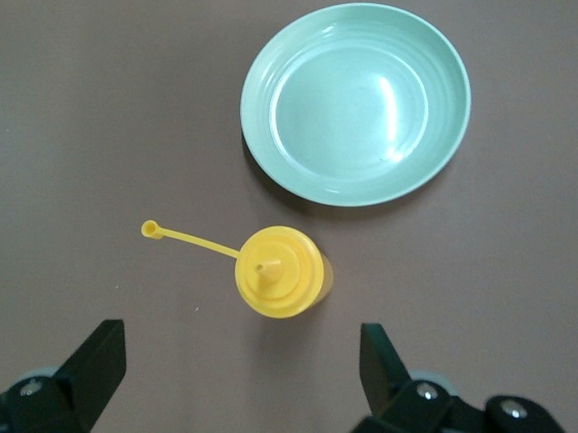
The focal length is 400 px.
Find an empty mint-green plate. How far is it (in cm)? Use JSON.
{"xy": [357, 102], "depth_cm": 37.4}
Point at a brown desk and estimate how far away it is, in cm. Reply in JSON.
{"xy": [62, 91], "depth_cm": 45.4}
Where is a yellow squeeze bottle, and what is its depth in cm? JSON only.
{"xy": [279, 271], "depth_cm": 19.7}
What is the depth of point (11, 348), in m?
0.378
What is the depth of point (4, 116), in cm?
46.0
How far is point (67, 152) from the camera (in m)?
0.429
